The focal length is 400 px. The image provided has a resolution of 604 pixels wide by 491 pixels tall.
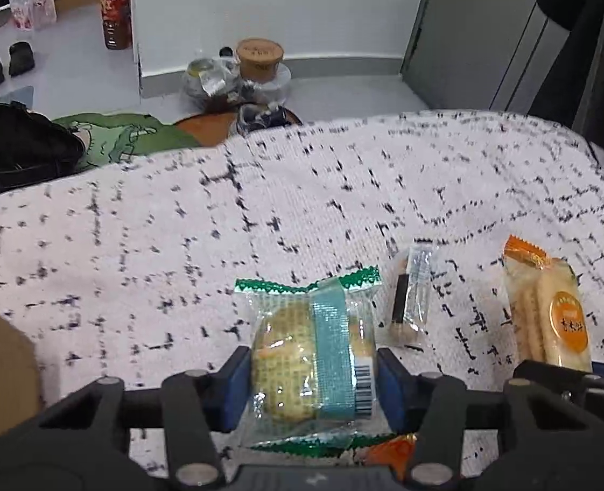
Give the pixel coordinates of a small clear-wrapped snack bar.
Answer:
(409, 298)

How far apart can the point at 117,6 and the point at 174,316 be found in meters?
1.477

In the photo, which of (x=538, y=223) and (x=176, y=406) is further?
(x=538, y=223)

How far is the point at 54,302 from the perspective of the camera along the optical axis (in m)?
0.215

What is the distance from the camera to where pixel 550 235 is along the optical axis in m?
0.245

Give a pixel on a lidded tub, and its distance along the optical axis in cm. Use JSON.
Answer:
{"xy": [259, 57], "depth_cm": 103.0}

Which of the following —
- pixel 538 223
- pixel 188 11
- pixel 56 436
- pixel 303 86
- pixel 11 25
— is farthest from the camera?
pixel 11 25

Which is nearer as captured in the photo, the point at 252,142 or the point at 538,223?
the point at 538,223

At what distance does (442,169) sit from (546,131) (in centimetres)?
18.1

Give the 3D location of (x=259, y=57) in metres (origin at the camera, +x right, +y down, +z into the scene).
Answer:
(-0.120, -0.524, 1.030)

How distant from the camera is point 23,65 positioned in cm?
120.5

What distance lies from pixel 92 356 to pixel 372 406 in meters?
0.159

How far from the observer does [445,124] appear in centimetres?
34.6

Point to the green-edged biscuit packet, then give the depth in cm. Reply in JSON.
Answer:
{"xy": [311, 358], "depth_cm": 13.5}

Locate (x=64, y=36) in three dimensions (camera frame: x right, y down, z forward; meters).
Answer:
(-1.092, -0.969, 1.420)

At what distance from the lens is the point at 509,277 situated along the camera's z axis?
7.41 inches

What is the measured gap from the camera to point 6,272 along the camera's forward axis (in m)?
0.220

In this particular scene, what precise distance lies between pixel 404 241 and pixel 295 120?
0.925 m

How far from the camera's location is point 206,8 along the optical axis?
1.028 m

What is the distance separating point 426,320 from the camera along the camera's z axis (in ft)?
0.679
